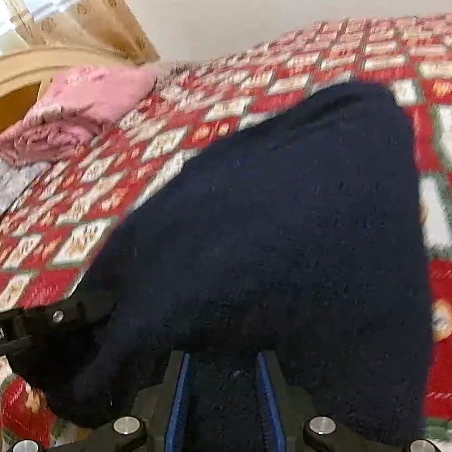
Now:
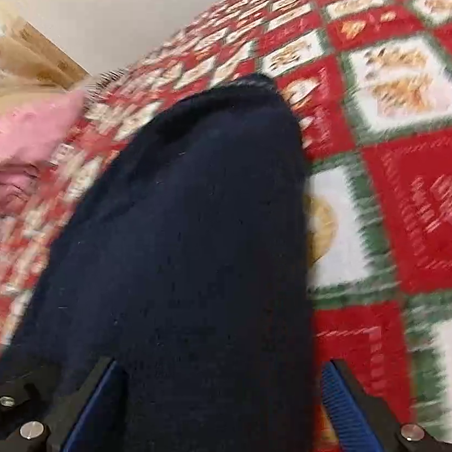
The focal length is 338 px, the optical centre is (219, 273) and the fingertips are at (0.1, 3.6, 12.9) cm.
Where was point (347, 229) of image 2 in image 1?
[435, 215]
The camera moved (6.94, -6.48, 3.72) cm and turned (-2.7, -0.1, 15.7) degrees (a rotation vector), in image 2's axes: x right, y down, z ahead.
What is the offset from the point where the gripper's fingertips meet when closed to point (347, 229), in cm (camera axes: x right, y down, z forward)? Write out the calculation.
In image 1: (435, 215)
Lens distortion: too large to triangulate
Depth ≈ 15.0 cm
Right of the camera ≈ 6.0 cm
Down from the camera ≈ -2.1 cm
From the fingertips = (right, down, depth) - fingertips = (6.0, -2.1, 15.0) - (0.1, 3.6, 12.9) = (5.9, -5.7, 2.1) cm
Would closing now pinch that exact spot? no
